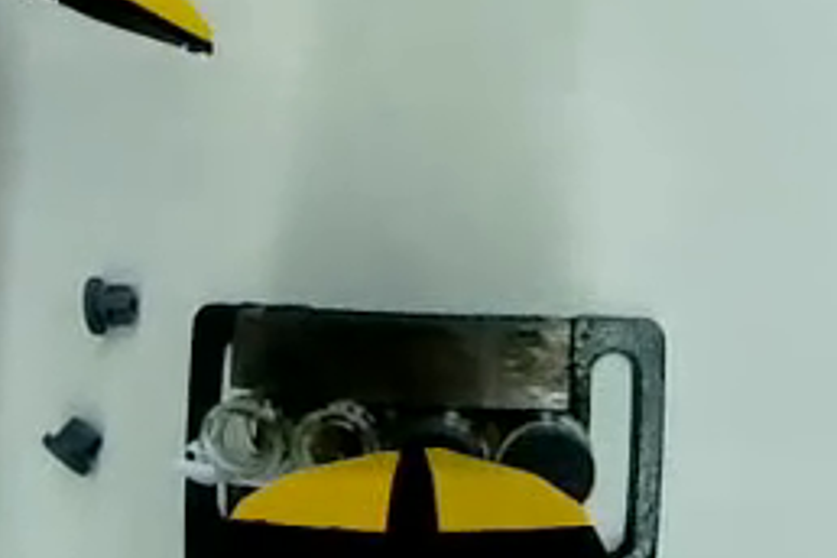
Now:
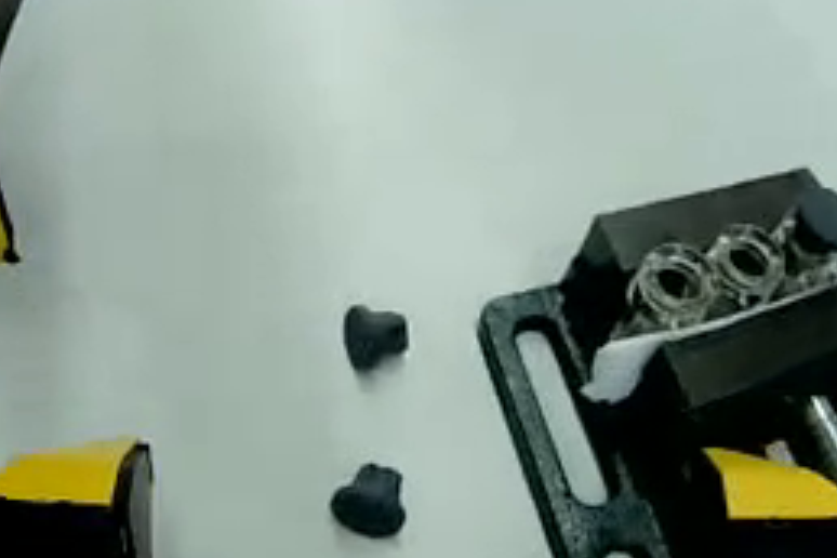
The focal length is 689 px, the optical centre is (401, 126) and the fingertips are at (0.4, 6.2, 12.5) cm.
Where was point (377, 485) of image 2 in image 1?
[76, 438]
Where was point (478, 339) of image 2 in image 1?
[192, 333]
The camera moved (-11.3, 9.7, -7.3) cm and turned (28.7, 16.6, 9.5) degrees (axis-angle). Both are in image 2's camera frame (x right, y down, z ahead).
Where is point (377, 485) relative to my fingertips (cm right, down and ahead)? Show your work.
In image 1: (76, 438)
Lens distortion: too large to triangulate
Depth ≈ 15.0 cm
Right of the camera ≈ -0.6 cm
Down from the camera ≈ 8.6 cm
From the fingertips = (right, down, depth) - fingertips = (-0.6, 8.6, 15.0) - (0.4, 6.2, 12.5) = (-1.0, 2.4, 2.5) cm
Would closing now pinch that exact spot? no
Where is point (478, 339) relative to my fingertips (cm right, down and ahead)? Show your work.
In image 1: (192, 333)
Lens distortion: large, but it has little effect on this depth
Corrected for the turn = (192, 333) rotated by (-28.7, -16.6, -9.5) degrees = (-110, 1010)
Parallax in y = 1010 - 339 = 671 px
Pixels from centre = 1010 - 126 = 884 px
Depth = (focal length × move down - pixels from centre × move ahead) / parallax = (689 × 9.7 - 884 × (-7.3)) / 671 = (6683.3 - (-6453.2)) / 671 = 13136.5 / 671 = 19.6 cm
Right of the camera ≈ 2.3 cm
Down from the camera ≈ 6.2 cm
From the fingertips = (right, down, depth) - fingertips = (2.3, 6.2, 19.6) - (0.4, 6.2, 12.5) = (1.9, 0.0, 7.1) cm
Would closing now pinch that exact spot? no
